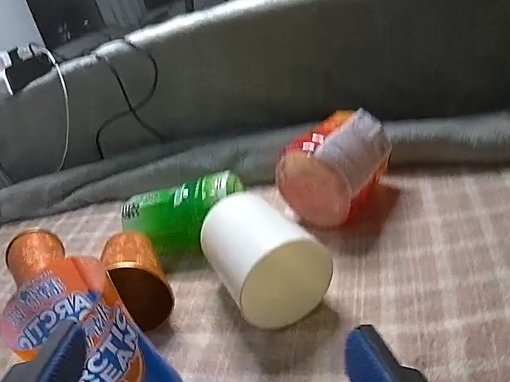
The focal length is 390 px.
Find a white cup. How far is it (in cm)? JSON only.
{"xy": [275, 271], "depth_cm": 25.0}
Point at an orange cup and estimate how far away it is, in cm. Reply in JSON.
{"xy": [131, 259], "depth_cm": 30.4}
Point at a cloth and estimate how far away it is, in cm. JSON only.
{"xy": [490, 279], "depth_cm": 23.7}
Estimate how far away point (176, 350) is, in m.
0.29
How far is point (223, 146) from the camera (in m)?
0.46
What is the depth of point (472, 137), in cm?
32.4
